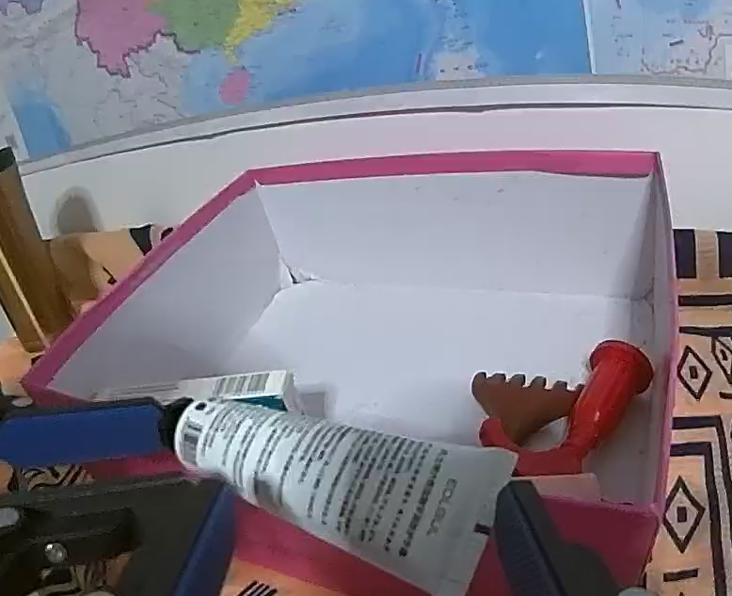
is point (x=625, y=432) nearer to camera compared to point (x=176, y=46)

Yes

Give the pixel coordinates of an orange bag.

I can't find the orange bag in this picture.

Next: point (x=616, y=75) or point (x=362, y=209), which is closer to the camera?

Looks like point (x=616, y=75).

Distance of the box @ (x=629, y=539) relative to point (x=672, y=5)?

About 0.298m apart.

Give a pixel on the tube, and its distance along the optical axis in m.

(x=338, y=473), 0.130m

